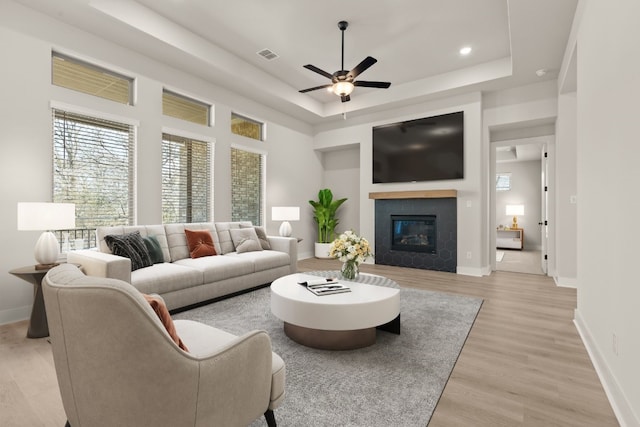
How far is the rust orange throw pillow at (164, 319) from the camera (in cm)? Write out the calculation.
Opposite edges: (151, 294), (188, 351)
Actual size ≈ 26.7 cm
Size in the image = √((188 − 151)² + (351 − 294)²) = 68 px
Focal length ≈ 320 px
Distance from the camera = focal length × actual size / size in the image = 320 × 26.7 / 68 = 125.6 cm
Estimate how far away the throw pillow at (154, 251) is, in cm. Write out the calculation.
Opposite edges: (148, 235), (160, 263)
Actual size ≈ 34.0 cm
Size in the image = √((160 − 148)² + (263 − 235)²) = 30 px
Distance from the camera = focal length × actual size / size in the image = 320 × 34.0 / 30 = 362.7 cm
